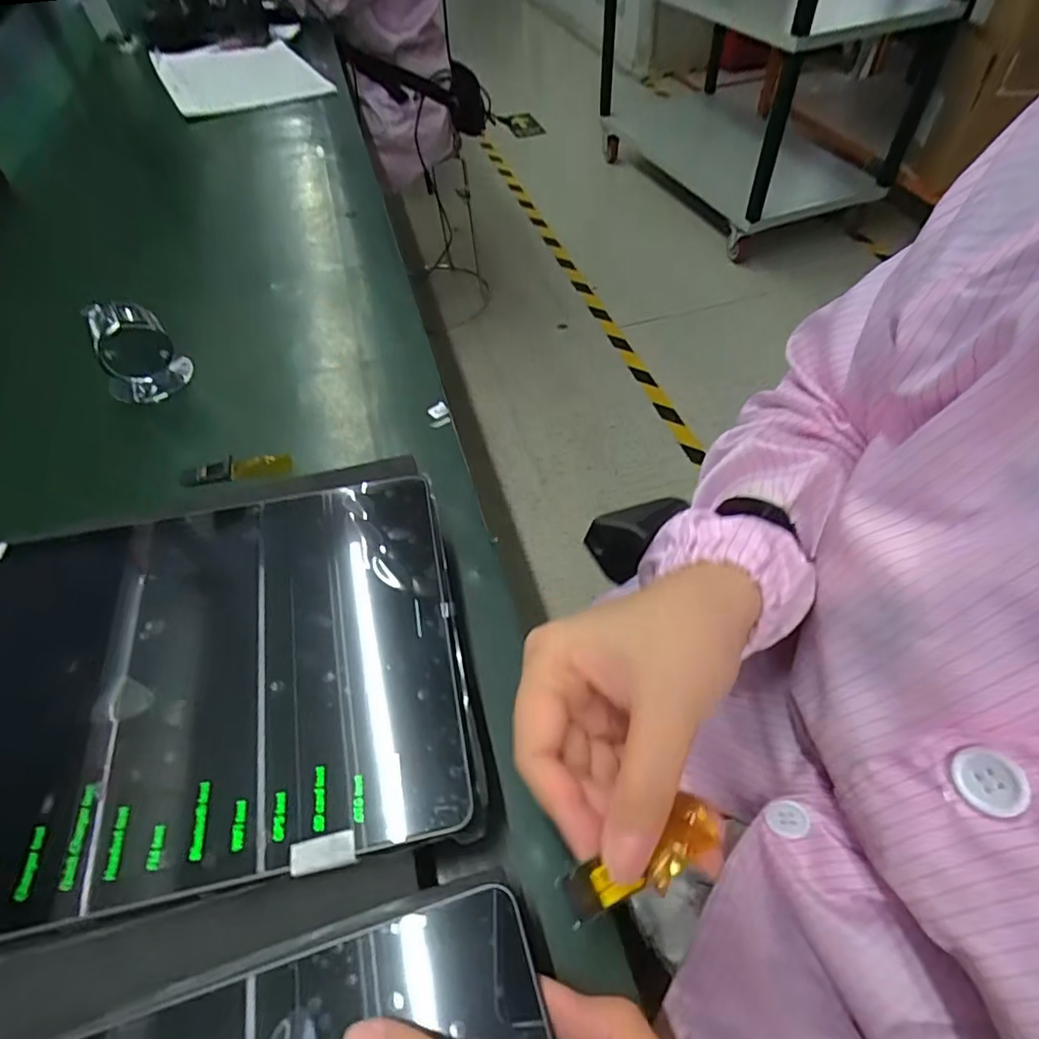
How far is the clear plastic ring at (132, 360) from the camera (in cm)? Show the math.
Edges: (112, 302), (156, 404)
Real span: about 7.4 cm
Apparent span = sqrt((156 - 112)^2 + (404 - 302)^2) = 111 px
Focal length: about 580 px
Depth = focal length * real span / apparent span = 580 * 7.4 / 111 = 38.7 cm
